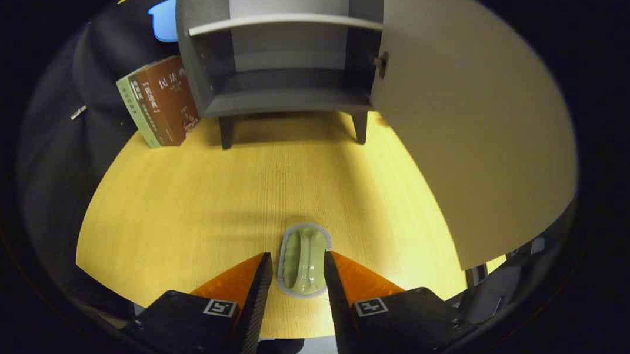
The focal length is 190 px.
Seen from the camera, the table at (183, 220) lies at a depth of 27.8 centimetres.
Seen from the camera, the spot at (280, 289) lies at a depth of 22.8 centimetres.
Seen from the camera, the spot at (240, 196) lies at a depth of 32.4 centimetres.
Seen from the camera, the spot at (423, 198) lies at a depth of 35.2 centimetres.
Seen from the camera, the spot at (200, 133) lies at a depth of 43.5 centimetres.
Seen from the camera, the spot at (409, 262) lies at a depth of 26.4 centimetres.
